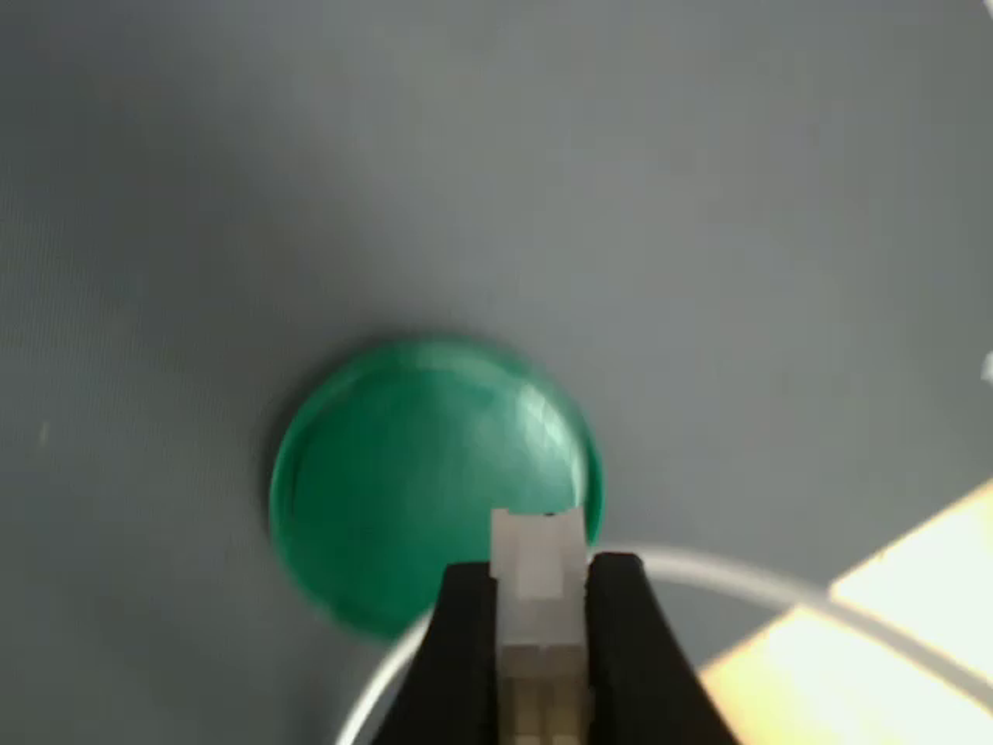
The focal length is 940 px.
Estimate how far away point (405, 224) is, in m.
0.231
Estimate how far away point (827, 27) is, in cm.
22.7
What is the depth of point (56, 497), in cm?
24.3
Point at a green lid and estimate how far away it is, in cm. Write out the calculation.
Position in the image: (429, 433)
Edge pixels: (277, 544), (570, 402)
Size in pixels = sqrt((570 - 277)^2 + (544 - 402)^2) = 326 px
Actual size ≈ 8.5 cm
Depth = focal length * actual size / size in pixels = 940 * 8.5 / 326 = 24.5 cm
